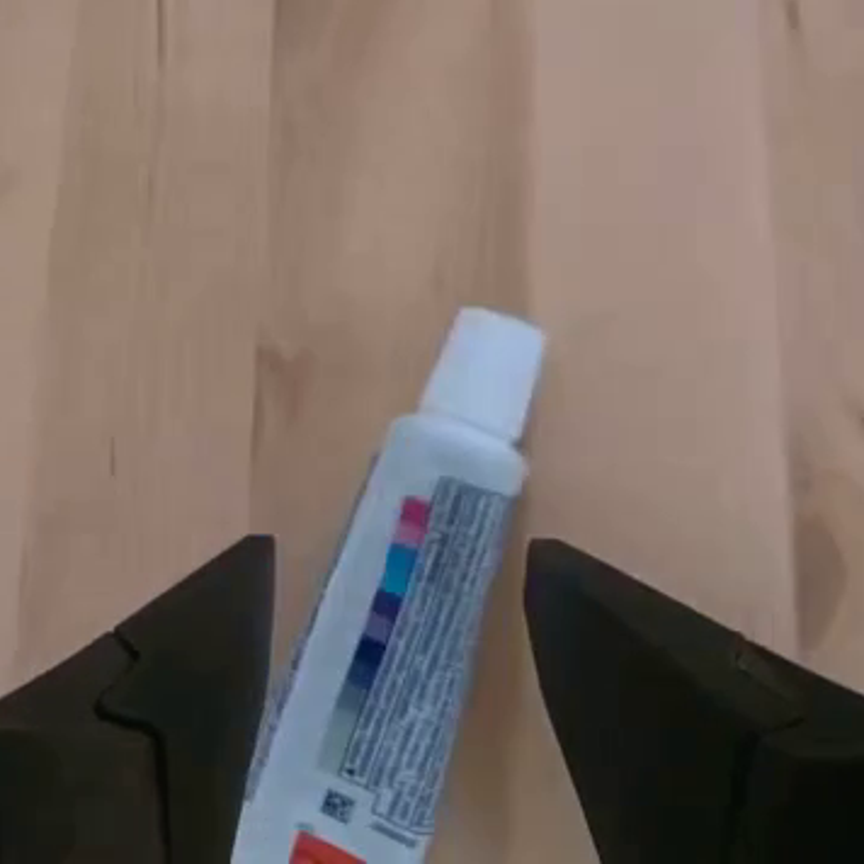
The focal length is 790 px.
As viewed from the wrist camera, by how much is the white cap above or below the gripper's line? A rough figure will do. It's 2 cm up.
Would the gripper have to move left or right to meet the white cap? Right, as far as I can tell.
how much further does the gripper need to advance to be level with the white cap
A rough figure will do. The white cap: 2 cm.
